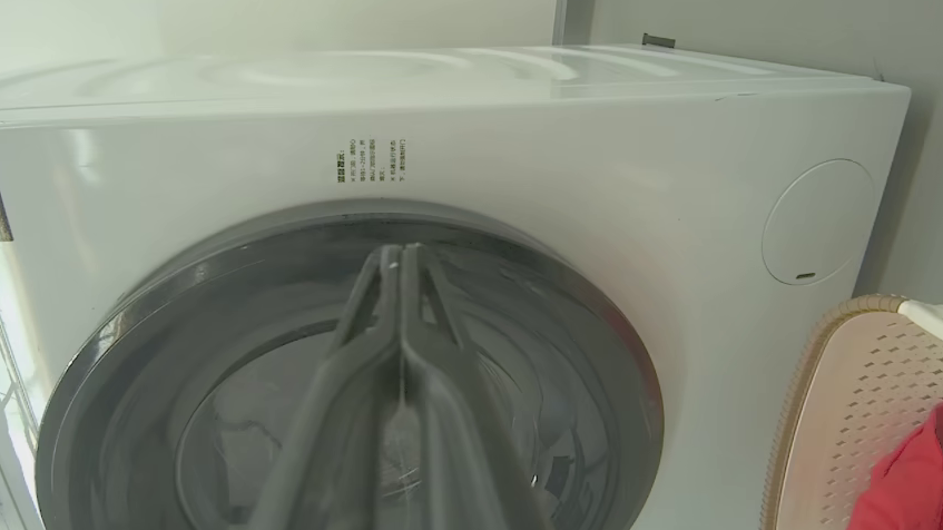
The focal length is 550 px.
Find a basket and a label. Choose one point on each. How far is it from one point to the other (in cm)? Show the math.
Basket: pixel (902, 354), depth: about 38.2 cm
Label: pixel (373, 157), depth: about 38.0 cm
Gap in the image plane: about 40.2 cm
Depth gap = 38.2 - 38.0 = 0.2 cm
Distance = sqrt(gap in the image plane^2 + depth gap^2) = sqrt(40.2^2 + 0.2^2) = 40.2 cm
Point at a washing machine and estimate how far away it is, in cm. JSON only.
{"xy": [91, 229], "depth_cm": 37.1}
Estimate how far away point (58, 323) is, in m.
0.393
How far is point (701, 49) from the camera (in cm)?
71.8
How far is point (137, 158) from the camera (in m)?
0.360
